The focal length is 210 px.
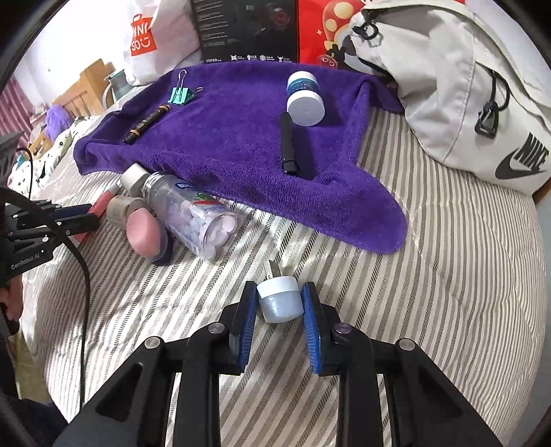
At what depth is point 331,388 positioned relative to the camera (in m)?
0.098

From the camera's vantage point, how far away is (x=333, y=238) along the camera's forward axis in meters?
0.140

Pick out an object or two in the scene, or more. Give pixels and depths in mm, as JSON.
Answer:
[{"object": "USB night light", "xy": [281, 299], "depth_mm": 106}]

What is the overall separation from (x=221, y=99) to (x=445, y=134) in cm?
26.6

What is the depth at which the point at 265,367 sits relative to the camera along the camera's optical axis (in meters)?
0.107

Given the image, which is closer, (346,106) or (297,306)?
(297,306)

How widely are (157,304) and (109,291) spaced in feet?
0.185

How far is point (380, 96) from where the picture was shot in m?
0.198

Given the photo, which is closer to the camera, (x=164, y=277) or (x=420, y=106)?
(x=164, y=277)

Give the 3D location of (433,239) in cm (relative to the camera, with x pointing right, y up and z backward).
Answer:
(12.2, -0.5, -13.6)

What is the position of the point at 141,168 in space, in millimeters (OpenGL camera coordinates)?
(-124, 59, -154)

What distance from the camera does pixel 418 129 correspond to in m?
0.170

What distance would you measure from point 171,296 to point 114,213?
0.086 meters

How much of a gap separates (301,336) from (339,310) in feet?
0.093

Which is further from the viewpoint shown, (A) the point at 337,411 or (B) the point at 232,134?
(B) the point at 232,134

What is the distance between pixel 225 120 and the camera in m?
0.206

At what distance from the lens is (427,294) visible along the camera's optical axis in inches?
4.65

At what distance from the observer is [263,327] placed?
11.8 centimetres
